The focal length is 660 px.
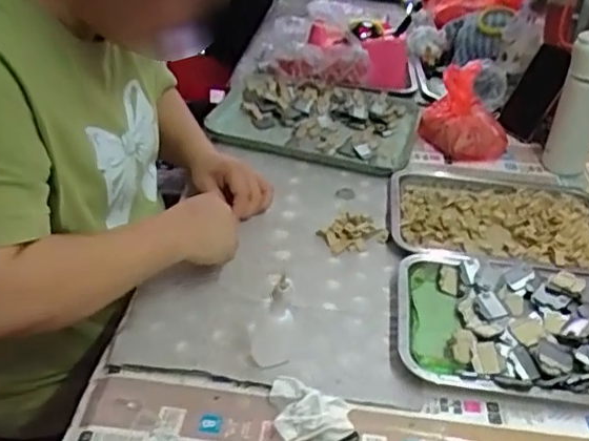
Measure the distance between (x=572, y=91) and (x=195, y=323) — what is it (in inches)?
26.54

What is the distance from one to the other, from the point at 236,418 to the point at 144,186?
0.38 meters

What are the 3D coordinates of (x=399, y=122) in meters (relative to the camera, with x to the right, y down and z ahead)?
(0.182, -0.171, 1.136)

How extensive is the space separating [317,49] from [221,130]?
11.57 inches

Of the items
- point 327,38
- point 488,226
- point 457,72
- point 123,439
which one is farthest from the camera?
point 327,38

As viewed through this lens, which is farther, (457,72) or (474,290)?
(457,72)

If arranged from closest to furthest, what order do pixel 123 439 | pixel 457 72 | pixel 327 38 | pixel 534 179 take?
pixel 123 439 → pixel 534 179 → pixel 457 72 → pixel 327 38

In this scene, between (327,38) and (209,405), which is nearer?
(209,405)

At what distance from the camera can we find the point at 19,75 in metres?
0.63

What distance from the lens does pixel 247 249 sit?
32.71 inches

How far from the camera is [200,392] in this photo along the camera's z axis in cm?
64.8

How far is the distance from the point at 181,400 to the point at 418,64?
943 mm

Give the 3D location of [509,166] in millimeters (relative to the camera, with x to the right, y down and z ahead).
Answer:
(346, -87, 1044)

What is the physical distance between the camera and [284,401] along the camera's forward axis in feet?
2.05

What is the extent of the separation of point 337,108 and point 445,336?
0.54m

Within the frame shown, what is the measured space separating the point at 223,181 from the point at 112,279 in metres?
0.25

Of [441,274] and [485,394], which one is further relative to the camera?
[441,274]

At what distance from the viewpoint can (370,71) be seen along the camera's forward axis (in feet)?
4.11

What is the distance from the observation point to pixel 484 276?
77.7 centimetres

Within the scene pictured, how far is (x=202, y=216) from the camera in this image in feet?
2.33

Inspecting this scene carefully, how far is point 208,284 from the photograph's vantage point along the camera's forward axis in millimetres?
786

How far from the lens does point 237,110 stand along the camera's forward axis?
110.4 centimetres

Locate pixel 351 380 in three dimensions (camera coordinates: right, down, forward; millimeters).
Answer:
(58, 163, 667)
